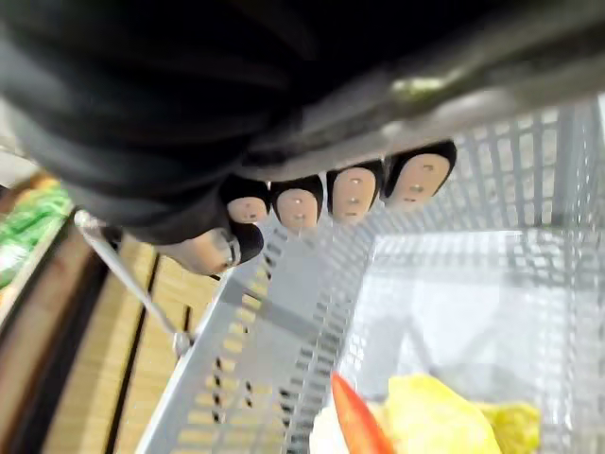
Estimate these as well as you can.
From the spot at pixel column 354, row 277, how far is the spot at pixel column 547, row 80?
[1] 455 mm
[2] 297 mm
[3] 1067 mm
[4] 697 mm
2

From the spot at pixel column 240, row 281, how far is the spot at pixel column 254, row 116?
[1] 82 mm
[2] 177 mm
2

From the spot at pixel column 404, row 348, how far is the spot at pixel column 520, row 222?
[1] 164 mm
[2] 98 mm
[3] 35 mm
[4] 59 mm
1

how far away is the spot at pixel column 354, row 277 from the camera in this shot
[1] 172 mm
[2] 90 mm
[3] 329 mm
3

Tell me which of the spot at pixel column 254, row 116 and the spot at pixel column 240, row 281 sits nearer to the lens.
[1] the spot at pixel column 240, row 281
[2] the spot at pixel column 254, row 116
2

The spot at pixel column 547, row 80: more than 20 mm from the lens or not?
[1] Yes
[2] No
1

